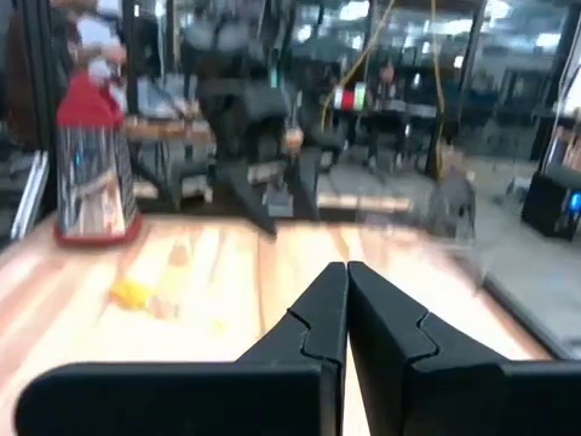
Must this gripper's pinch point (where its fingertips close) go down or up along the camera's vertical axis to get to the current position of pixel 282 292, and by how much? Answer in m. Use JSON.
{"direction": "down", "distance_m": 0.085}

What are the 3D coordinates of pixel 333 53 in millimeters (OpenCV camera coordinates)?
(449, -1693, 4057)

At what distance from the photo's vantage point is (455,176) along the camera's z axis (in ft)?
10.257

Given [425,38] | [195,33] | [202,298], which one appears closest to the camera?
[195,33]

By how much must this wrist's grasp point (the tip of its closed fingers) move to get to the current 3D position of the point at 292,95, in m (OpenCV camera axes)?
(-0.016, -0.135, 0.269)

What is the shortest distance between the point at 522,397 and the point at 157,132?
176.9cm

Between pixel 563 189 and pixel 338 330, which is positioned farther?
pixel 563 189

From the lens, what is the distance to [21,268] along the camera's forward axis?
568mm

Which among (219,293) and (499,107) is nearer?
(219,293)

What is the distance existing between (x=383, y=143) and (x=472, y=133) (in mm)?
1031

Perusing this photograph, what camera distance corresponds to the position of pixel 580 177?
3.067 m

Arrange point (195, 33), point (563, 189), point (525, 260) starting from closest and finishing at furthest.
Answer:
point (195, 33)
point (525, 260)
point (563, 189)

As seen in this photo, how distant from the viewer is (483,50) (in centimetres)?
400.2

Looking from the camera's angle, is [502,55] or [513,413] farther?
[502,55]

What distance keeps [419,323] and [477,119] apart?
4768mm

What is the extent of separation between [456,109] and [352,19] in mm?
1468

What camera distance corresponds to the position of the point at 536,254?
275.4cm

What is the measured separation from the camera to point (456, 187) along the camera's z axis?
286.1 cm

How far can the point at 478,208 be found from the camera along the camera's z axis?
3.653 meters

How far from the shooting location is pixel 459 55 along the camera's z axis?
4.034 m

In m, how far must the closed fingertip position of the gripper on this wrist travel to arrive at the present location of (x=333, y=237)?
0.645

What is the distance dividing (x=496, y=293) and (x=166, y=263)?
0.503 metres

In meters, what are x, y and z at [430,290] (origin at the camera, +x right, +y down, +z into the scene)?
(0.215, 0.111, 0.593)

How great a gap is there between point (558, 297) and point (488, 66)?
2.843m

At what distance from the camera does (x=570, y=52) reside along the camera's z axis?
3757mm

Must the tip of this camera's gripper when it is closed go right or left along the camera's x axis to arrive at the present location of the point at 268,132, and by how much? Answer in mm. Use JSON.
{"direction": "left", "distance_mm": 40}

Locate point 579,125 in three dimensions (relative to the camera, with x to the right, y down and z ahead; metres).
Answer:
(2.494, -0.801, 3.214)
